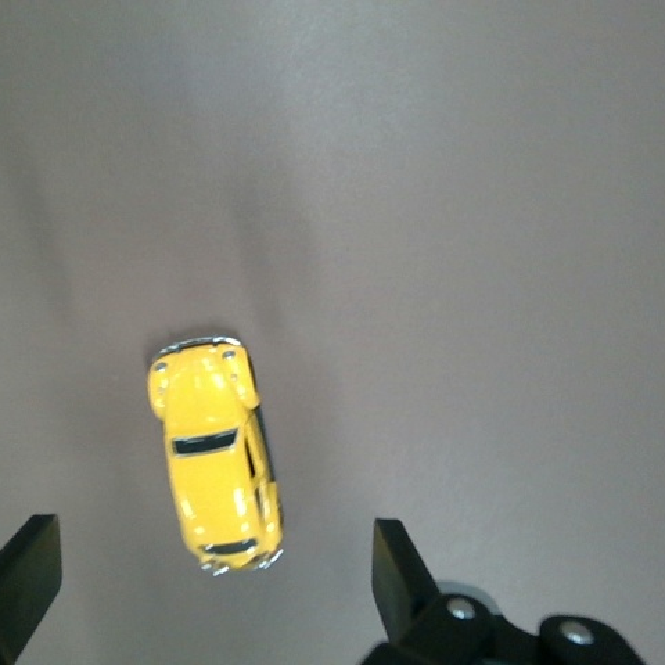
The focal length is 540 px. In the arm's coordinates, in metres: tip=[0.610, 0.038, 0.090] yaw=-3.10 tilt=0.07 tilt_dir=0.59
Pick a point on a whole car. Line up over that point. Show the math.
Whole car: pixel (215, 455)
Going straight down, the gripper lands at: (237, 457)
Error right in the picture ≈ -0.009 m
Error up in the picture ≈ 0.000 m
Picture right, in the arm's axes = (cos(yaw), sin(yaw)) = (cos(-3.10), sin(-3.10)) = (-0.999, -0.042)
Picture up, in the arm's axes = (-sin(yaw), cos(yaw)) = (0.042, -0.999)
Move = error right × picture right + error up × picture up = -0.009 × (-0.999, -0.042) + 0.000 × (0.042, -0.999) = (0.009, 0.000) m
Target = tip + move = (0.610, 0.038) + (0.009, 0.000) = (0.619, 0.038) m
Length of the move = √(0.009² + 0.000²) = 0.009 m
Lined up before moving (within 0.02 m)? 0.009 < 0.02, so yes
